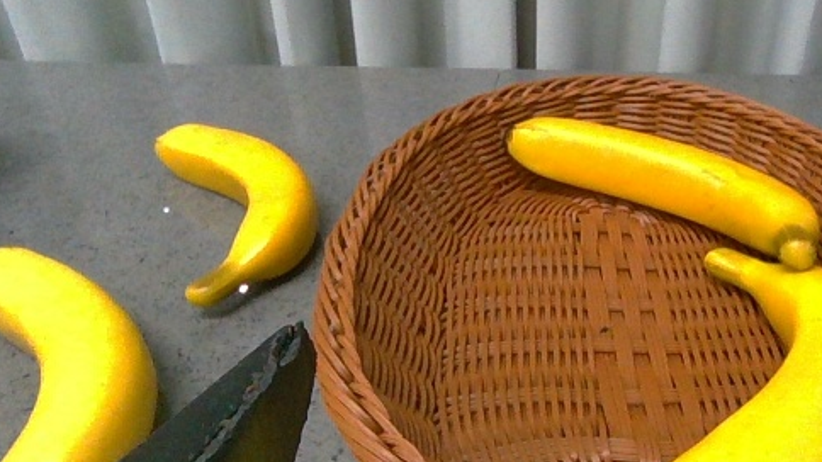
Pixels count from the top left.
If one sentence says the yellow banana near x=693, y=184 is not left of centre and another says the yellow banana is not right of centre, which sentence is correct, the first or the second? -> the first
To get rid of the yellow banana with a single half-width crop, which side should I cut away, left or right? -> right
